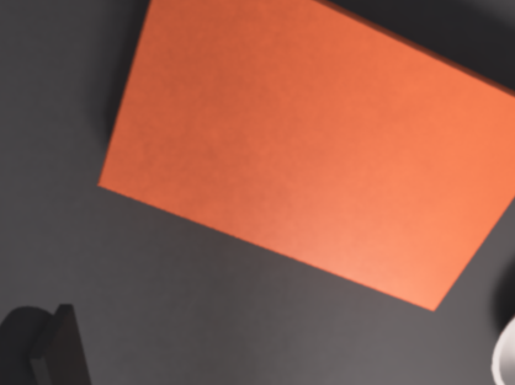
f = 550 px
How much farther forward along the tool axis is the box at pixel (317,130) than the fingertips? about 12.0 centimeters
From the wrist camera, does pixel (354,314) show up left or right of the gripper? right
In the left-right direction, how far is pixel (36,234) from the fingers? 12.4 centimeters left
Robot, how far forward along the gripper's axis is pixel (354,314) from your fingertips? about 14.0 centimeters
